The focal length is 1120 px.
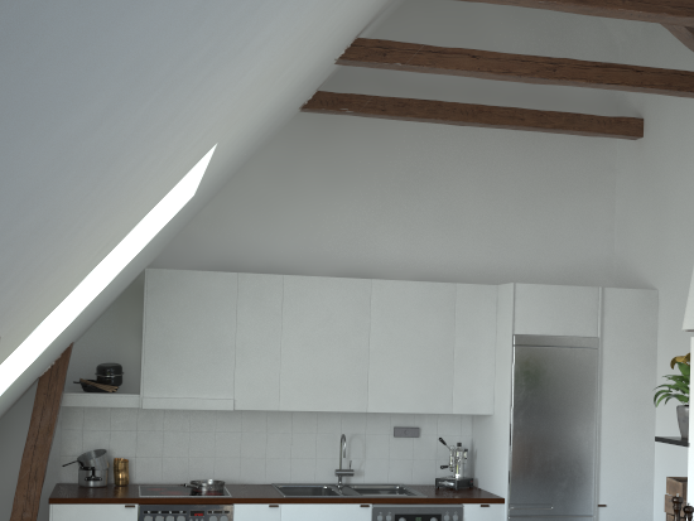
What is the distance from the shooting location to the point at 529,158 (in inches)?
330

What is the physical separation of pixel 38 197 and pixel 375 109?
604 centimetres

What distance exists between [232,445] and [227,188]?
5.91 feet

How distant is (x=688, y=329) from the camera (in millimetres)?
3097

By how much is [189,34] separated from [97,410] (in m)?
6.20

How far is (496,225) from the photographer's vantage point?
27.2 ft

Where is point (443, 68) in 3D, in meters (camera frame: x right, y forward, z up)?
(0.55, 6.44, 1.09)

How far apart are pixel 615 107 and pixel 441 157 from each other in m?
1.45

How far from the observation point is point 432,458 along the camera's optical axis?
806cm

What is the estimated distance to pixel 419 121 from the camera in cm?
789

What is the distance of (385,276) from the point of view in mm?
8096

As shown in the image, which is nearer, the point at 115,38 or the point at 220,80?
the point at 115,38

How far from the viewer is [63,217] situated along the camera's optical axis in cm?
222

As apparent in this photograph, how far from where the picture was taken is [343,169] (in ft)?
26.6

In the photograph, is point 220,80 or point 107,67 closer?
point 107,67

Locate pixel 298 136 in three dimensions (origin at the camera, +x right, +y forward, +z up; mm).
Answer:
(-342, 8047, 876)

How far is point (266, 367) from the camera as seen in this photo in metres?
7.42

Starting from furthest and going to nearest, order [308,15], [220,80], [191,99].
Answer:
[308,15]
[220,80]
[191,99]

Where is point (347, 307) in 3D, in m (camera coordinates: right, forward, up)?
(0.01, 7.56, -0.32)

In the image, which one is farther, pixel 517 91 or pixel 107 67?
pixel 517 91

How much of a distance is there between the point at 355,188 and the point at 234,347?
1.53m

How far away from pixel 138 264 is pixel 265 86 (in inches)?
103

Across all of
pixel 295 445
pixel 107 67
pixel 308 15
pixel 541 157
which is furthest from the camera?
pixel 541 157
